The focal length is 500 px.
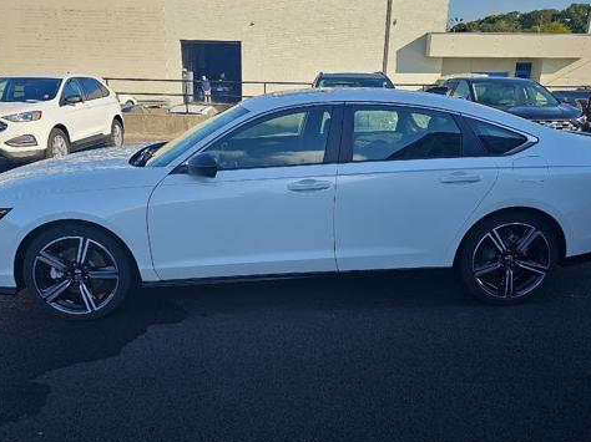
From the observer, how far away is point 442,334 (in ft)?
11.6

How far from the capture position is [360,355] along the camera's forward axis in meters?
3.26

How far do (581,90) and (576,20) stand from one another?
60918 mm

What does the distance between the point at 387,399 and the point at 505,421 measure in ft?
2.02

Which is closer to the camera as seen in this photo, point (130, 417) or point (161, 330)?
point (130, 417)

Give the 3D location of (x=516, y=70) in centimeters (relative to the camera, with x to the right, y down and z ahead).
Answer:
(1530, -1045, 3501)

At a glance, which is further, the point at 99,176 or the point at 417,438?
the point at 99,176

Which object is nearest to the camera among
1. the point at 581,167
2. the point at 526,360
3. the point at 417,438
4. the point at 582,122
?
the point at 417,438

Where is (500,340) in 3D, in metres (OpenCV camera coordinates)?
(1.40, 0.82, 3.46)

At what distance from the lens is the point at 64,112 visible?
9.43 m

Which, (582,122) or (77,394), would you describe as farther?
(582,122)

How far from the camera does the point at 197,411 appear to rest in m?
2.71

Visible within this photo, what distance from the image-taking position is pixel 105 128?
35.9ft

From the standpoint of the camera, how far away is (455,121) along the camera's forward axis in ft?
12.4

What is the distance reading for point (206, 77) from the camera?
35.9 m

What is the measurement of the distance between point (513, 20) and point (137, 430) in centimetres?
8470

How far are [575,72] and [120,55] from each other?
3048 centimetres

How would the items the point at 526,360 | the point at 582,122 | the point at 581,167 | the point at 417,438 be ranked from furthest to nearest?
the point at 582,122
the point at 581,167
the point at 526,360
the point at 417,438

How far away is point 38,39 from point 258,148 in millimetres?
33075

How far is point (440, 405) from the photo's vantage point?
2.79 m

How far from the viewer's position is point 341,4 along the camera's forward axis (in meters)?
31.3

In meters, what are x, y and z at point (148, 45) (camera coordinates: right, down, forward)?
(-9.24, -11.08, 31.30)

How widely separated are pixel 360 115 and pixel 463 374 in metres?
1.91
